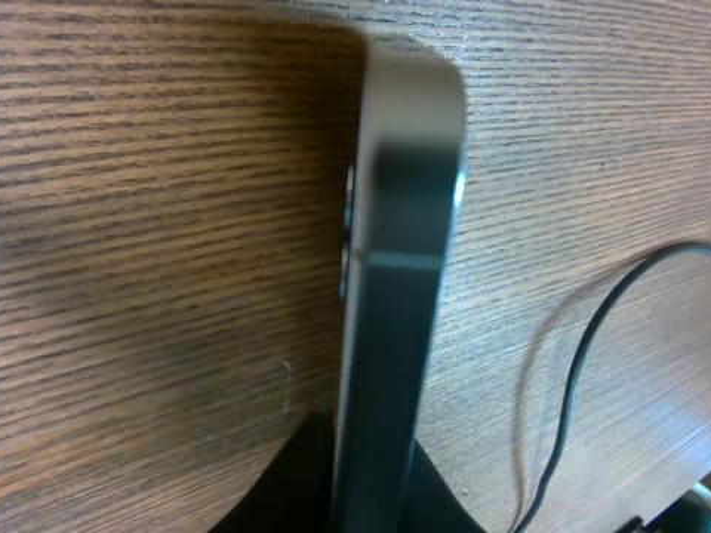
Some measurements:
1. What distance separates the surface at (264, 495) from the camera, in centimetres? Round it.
6
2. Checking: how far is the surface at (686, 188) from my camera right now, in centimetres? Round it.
19
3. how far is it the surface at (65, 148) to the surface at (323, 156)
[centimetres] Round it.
5
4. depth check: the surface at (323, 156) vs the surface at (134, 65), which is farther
surface at (323, 156)
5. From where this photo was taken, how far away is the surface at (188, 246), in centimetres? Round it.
9
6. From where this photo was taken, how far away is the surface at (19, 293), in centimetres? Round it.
8
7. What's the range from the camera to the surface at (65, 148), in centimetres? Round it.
8
